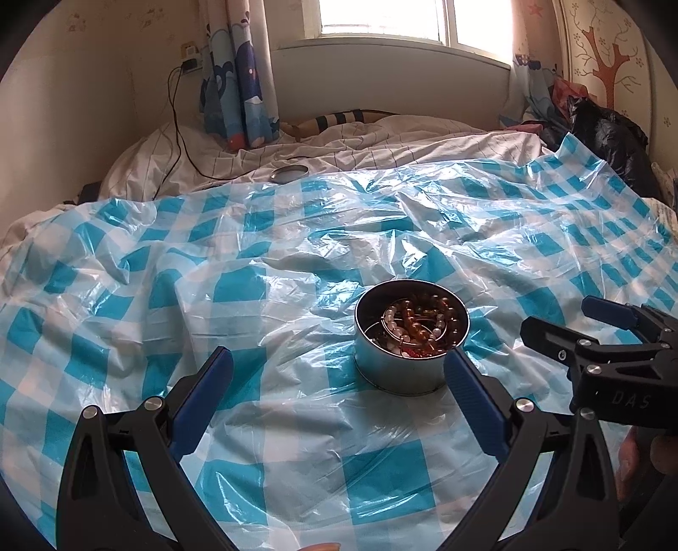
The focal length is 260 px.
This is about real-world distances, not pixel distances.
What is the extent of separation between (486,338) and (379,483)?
6.35 inches

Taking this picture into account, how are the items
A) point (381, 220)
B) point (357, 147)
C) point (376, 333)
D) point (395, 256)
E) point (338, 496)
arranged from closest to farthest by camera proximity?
point (338, 496)
point (376, 333)
point (395, 256)
point (381, 220)
point (357, 147)

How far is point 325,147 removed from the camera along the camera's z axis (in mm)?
710

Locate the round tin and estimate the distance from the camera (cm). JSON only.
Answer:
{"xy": [409, 339], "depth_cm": 20.6}

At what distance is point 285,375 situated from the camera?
0.203 m

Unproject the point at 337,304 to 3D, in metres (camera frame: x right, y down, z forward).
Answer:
(0.001, 0.030, 0.278)

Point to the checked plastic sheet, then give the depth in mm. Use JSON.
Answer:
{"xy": [237, 292], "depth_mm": 259}

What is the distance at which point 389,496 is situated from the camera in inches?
4.99

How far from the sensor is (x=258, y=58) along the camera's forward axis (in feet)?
2.009

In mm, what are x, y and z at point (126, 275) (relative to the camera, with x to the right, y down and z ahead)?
(-328, -1, 310)

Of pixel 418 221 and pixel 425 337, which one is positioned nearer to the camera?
pixel 425 337

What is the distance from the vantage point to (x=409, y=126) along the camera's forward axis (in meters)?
0.825

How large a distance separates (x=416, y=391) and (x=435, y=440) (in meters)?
0.045

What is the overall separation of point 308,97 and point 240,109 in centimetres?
31.4

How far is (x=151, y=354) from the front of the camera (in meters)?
0.222

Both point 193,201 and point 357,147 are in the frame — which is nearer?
point 193,201

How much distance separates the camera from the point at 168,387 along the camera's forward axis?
193 mm

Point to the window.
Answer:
(381,18)

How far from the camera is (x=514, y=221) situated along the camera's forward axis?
0.373 meters

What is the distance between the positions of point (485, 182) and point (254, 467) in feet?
2.050
